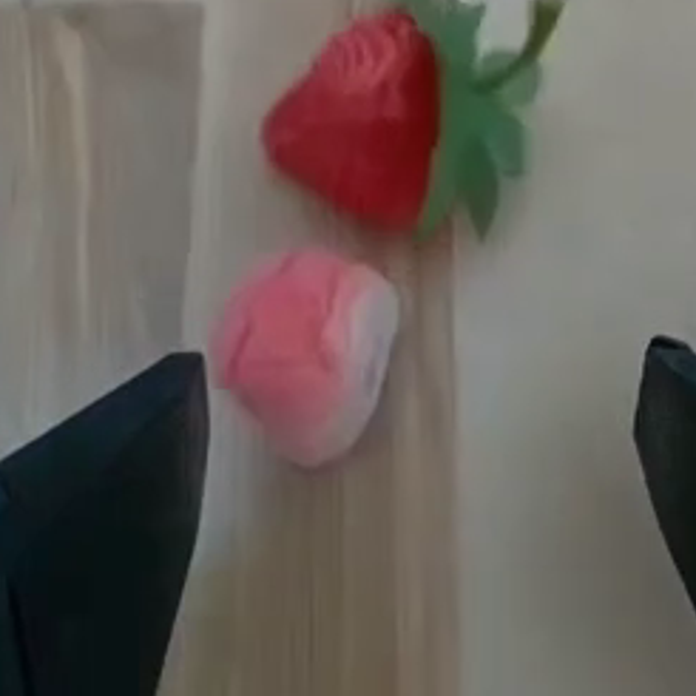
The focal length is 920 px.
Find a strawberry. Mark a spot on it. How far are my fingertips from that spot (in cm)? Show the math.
Where the fingertips would meet: at (415, 389), depth ≈ 11.0 cm
Strawberry: at (393, 132), depth ≈ 13.2 cm
Forward = object depth − fingertip depth = 13.2 − 11.0 = 2.2 cm
Right of the fingertips ≈ -0.1 cm
Down from the fingertips ≈ -3.3 cm
Total distance = √(forward² + right² + down²) = √(2.2² + (-0.1)² + (-3.3)²) = 4.0 cm
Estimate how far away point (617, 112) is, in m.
0.157
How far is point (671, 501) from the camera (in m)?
0.096
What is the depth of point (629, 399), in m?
0.143
